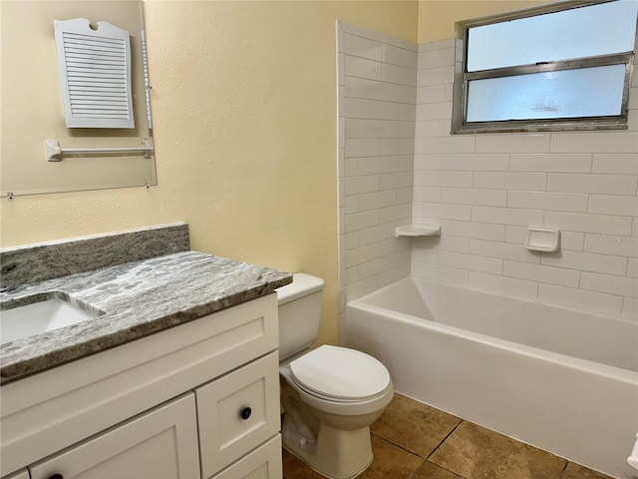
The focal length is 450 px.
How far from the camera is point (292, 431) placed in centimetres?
209

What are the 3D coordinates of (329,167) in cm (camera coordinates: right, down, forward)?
(5, -37, 231)

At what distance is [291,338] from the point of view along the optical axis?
1927 mm

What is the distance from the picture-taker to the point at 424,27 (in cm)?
274

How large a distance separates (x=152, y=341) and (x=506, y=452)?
5.58ft

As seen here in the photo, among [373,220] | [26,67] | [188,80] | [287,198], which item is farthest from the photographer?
[373,220]

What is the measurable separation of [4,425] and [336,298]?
1779 millimetres

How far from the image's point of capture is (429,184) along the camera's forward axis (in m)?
2.88

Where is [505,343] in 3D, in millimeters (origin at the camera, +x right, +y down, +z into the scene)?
(855, 477, 2043)

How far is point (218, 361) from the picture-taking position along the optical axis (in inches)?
45.9

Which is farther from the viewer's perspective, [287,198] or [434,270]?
[434,270]

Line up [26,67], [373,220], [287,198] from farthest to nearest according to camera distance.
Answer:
1. [373,220]
2. [287,198]
3. [26,67]

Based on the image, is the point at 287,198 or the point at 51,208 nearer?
the point at 51,208

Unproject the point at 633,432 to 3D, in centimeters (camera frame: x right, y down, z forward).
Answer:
(122, 75, 174)

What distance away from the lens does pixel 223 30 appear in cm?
174

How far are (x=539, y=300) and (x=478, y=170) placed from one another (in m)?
0.83

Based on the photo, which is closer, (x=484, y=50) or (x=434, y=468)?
(x=434, y=468)

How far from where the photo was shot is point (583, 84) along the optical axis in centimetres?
233

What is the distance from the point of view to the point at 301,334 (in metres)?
1.97

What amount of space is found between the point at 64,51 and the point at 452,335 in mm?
1923

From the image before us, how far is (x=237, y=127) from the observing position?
72.6 inches

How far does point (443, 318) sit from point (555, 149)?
1210 mm

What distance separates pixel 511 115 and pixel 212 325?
2.20 meters
